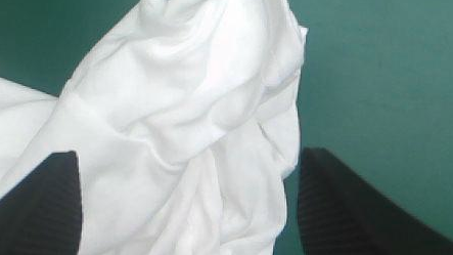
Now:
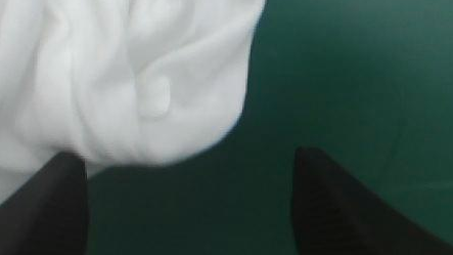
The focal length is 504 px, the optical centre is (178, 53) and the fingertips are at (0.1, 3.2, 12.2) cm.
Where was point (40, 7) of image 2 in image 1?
[183, 220]
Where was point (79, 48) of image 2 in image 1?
[196, 237]
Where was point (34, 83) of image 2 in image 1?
[175, 252]
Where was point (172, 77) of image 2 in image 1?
[233, 251]
